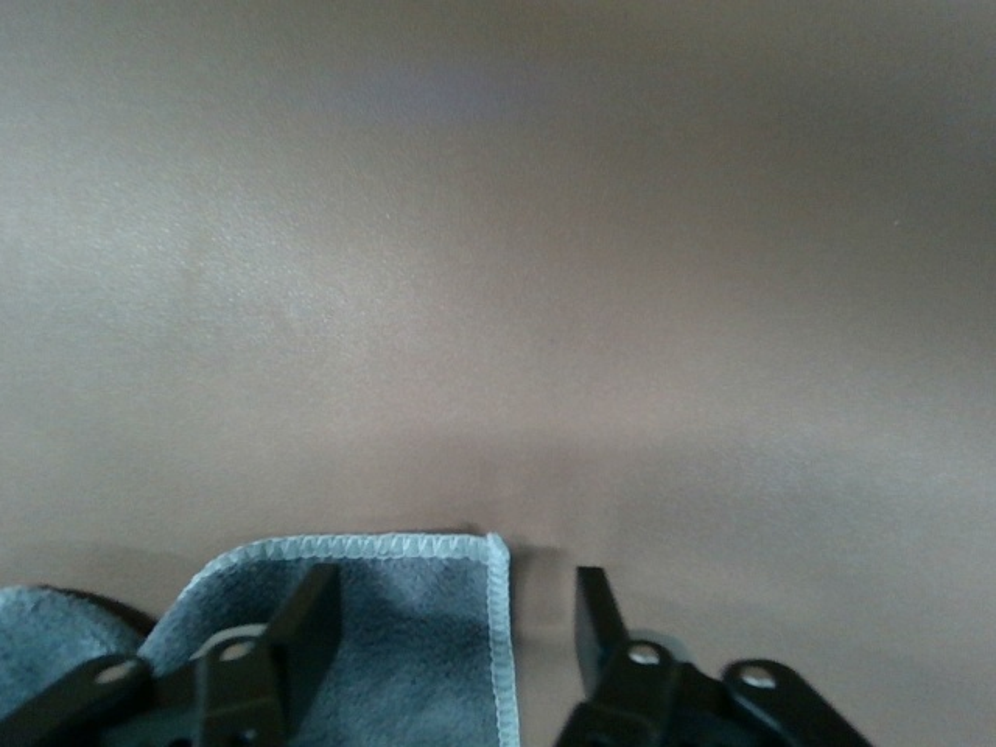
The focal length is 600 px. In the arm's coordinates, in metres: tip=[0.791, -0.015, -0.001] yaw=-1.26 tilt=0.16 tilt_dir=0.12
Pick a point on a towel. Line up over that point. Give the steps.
Towel: at (420, 676)
Where the gripper would land: (462, 595)
Offset right in the picture ≈ -0.010 m
Offset up in the picture ≈ -0.019 m
Picture right, in the arm's axes = (cos(yaw), sin(yaw)) = (cos(-1.26), sin(-1.26)) = (0.306, -0.952)
Picture up, in the arm's axes = (-sin(yaw), cos(yaw)) = (0.952, 0.306)
Move = offset right · picture right + offset up · picture up = -0.010 · (0.306, -0.952) + (-0.019) · (0.952, 0.306) = (-0.021, 0.004) m
New position = tip + move = (0.791, -0.015) + (-0.021, 0.004) = (0.770, -0.011) m
Length of the move = √((-0.021)² + 0.004²) = 0.021 m
Already lined up (within 0.02 m)? 0.021 ≥ 0.02, so no
